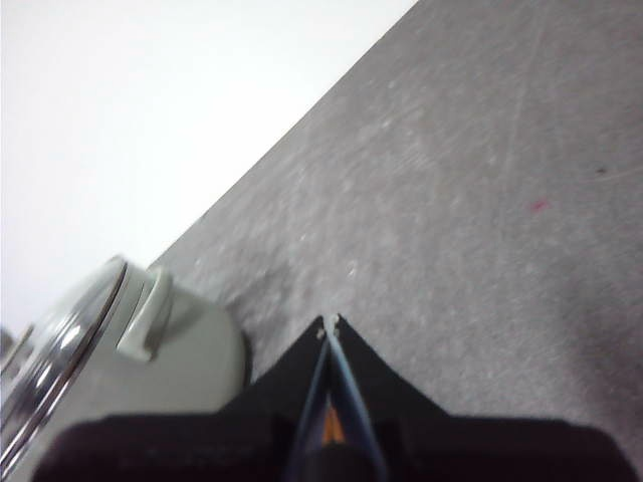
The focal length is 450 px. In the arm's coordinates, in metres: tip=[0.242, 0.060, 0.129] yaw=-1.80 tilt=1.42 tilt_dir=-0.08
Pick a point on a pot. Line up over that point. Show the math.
Pot: pixel (132, 373)
Spot straight below the gripper: below the image
Error right in the image ≈ -0.204 m
Error up in the image ≈ 0.113 m
Image right, in the arm's axes = (cos(yaw), sin(yaw)) = (cos(-1.80), sin(-1.80)) = (-0.227, -0.974)
Image up, in the arm's axes = (-sin(yaw), cos(yaw)) = (0.974, -0.227)
Move = error right × image right + error up × image up = -0.204 × (-0.227, -0.974) + 0.113 × (0.974, -0.227) = (0.156, 0.173) m
Target = tip + move = (0.242, 0.060) + (0.156, 0.173) = (0.398, 0.233) m
Length of the move = √(0.156² + 0.173²) = 0.233 m
Lined up before moving (within 0.02 m)? 0.233 ≥ 0.02, so no
